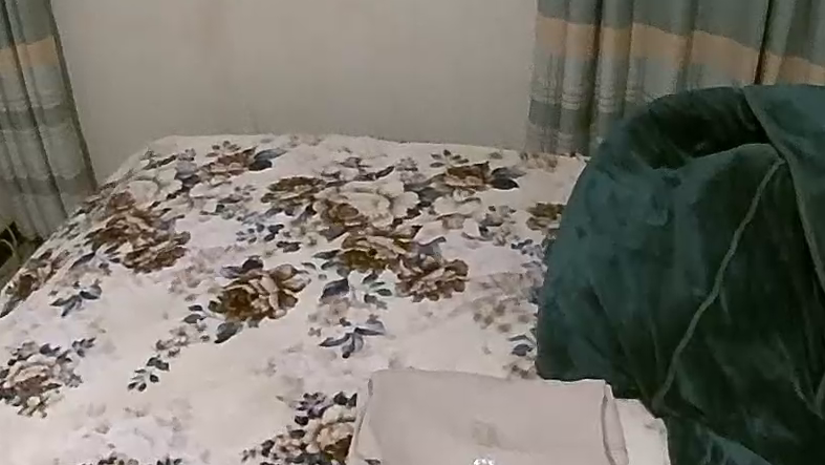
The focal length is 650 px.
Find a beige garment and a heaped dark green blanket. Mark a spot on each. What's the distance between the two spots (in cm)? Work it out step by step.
Beige garment: at (448, 428), depth ≈ 72.3 cm
Heaped dark green blanket: at (780, 268), depth ≈ 80.9 cm
Offset across the image ≈ 53.4 cm
Depth offset = 80.9 − 72.3 = 8.6 cm
Total distance = √(offset across the image² + depth offset²) = √(53.4² + 8.6²) = 54.1 cm
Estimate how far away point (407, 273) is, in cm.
116.6
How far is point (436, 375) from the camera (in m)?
0.791
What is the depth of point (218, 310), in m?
1.093
